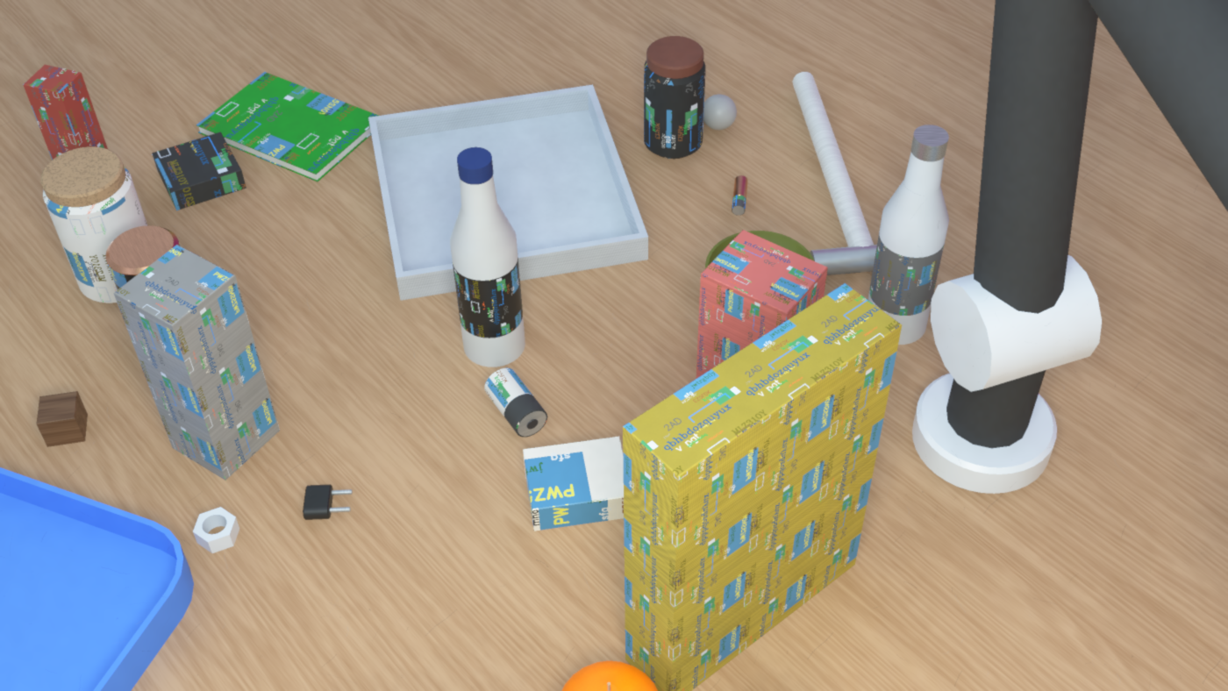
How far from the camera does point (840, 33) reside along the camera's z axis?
5.632ft

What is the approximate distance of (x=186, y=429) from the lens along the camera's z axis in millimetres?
1226

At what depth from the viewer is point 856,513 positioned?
1114mm

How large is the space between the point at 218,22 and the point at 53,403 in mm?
663

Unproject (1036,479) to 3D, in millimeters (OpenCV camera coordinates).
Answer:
(373, 118, 1235)

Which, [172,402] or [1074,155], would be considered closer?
[1074,155]

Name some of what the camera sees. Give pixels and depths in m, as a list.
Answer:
- box (752,487): 0.960 m

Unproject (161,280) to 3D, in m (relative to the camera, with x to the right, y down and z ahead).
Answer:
(-0.369, -0.053, 1.141)

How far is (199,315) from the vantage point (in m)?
1.128

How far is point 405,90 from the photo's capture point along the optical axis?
5.403ft

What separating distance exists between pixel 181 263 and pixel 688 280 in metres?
0.508

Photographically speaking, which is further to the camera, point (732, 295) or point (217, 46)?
point (217, 46)

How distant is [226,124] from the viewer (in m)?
1.587

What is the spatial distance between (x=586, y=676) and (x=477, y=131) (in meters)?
0.751

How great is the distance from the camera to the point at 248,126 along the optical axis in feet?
5.199

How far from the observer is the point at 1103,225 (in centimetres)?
146.9

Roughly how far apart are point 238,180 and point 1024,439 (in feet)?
2.821

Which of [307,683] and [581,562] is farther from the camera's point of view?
[581,562]
